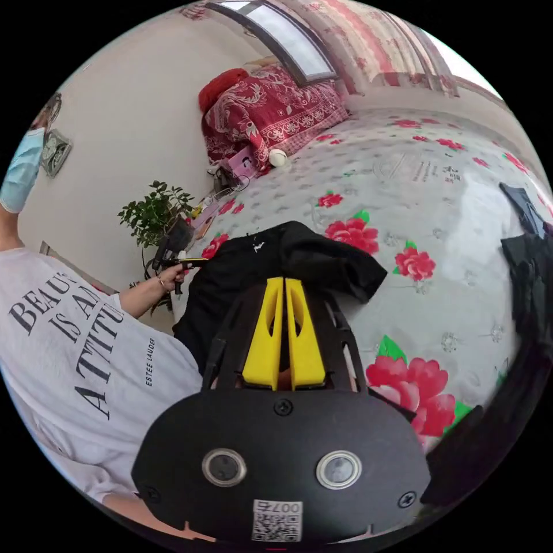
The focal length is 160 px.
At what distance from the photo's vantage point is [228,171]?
101.2 centimetres

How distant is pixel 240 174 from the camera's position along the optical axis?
957 millimetres

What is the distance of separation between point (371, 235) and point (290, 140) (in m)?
1.02

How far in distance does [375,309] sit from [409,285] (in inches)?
3.43

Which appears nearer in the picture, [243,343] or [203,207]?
[243,343]

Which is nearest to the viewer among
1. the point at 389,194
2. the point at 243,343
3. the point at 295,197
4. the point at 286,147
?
the point at 243,343

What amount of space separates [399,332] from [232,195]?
115.3 cm

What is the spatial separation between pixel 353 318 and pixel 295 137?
126.4 centimetres

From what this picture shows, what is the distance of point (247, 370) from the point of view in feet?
0.20

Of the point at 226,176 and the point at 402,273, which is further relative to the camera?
the point at 226,176

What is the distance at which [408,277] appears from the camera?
266 millimetres

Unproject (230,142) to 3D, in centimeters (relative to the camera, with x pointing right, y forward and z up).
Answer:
(-36.8, 94.3, 107.9)

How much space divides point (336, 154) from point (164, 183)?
1044mm

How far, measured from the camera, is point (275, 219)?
58.5 cm

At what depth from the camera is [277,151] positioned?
2.847 ft

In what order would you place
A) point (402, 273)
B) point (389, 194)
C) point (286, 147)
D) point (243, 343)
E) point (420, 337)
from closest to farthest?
point (243, 343) < point (420, 337) < point (402, 273) < point (389, 194) < point (286, 147)

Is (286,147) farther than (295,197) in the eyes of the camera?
Yes

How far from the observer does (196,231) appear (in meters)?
0.97

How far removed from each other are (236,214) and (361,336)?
785 millimetres

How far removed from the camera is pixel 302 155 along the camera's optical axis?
82.2cm

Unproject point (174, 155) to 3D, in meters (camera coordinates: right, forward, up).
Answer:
(-0.881, 0.952, 1.082)

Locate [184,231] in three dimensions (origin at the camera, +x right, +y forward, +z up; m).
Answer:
(-0.574, 0.863, 0.309)

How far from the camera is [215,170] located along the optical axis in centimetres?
107.3
